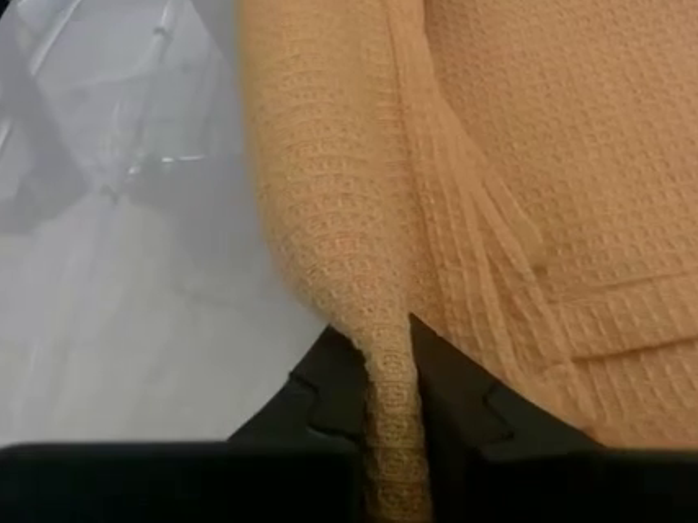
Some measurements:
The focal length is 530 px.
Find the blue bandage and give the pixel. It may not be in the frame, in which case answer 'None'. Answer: None
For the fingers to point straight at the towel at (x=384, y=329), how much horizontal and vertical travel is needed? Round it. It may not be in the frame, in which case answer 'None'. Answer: Shift 0 centimeters left and 1 centimeter up.
